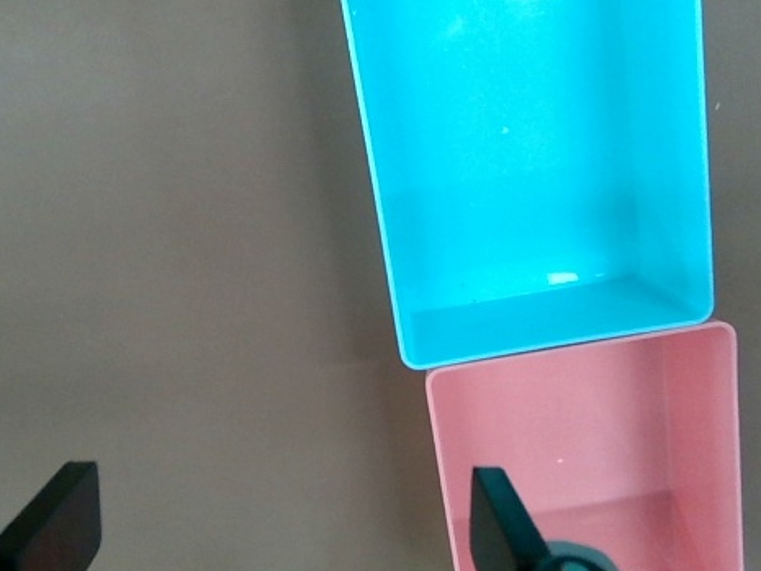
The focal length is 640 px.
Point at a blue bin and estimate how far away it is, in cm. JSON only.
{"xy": [522, 30], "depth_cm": 52.3}
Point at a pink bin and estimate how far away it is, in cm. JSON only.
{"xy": [614, 439], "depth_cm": 60.7}
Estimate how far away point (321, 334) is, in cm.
58.8
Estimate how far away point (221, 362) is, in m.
0.596
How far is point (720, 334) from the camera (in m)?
0.495
